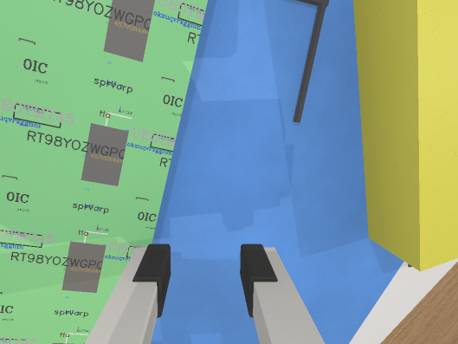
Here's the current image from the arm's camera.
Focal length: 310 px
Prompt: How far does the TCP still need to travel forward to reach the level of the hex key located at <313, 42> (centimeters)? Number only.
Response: 3.3

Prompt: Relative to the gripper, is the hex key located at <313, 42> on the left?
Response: no

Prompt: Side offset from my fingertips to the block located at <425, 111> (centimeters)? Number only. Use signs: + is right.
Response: 9.3

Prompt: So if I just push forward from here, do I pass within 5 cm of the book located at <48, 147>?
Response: no

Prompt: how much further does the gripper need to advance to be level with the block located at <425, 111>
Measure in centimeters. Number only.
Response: 1.1

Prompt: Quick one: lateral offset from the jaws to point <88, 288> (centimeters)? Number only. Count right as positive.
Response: -5.4

